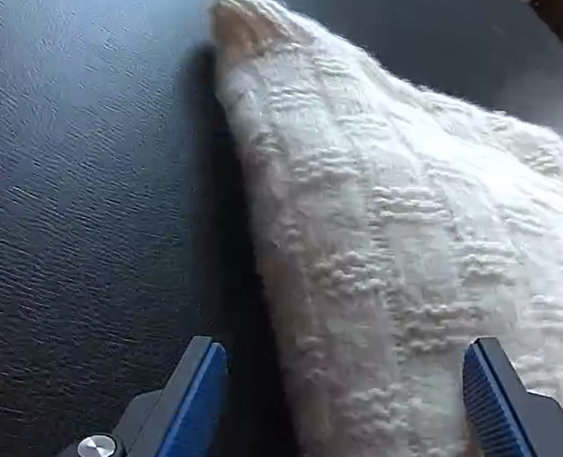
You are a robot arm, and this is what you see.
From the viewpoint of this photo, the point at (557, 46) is 59.5 centimeters away.
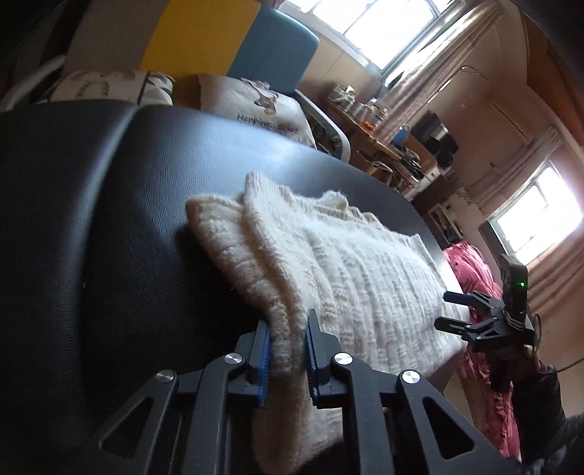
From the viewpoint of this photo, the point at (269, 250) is 14.2 centimeters away.
